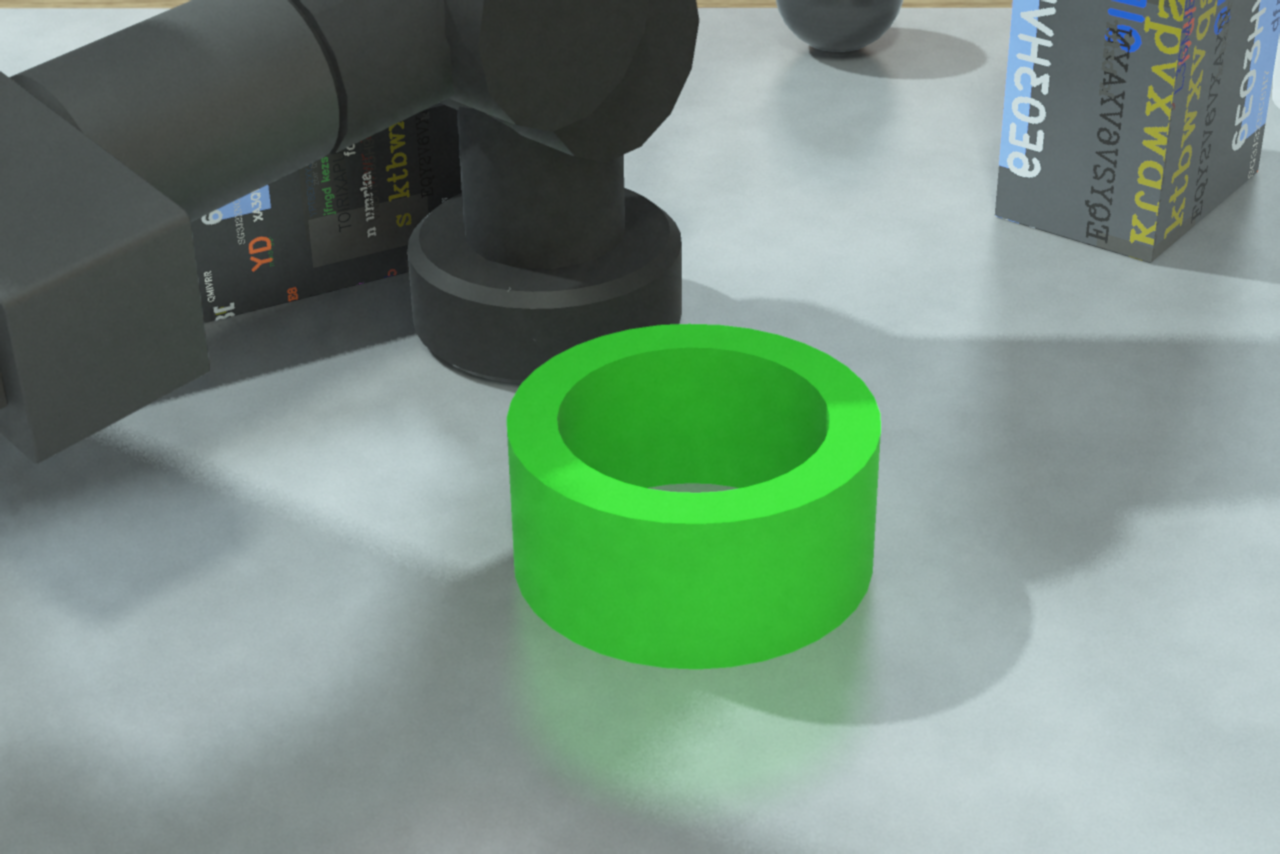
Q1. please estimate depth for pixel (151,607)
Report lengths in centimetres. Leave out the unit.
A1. 60.7

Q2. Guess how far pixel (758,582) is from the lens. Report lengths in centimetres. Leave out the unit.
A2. 56.8

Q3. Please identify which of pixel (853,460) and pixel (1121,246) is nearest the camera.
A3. pixel (853,460)

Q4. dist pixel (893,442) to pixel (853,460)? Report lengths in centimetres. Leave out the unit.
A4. 9.8

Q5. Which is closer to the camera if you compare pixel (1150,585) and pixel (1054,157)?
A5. pixel (1150,585)

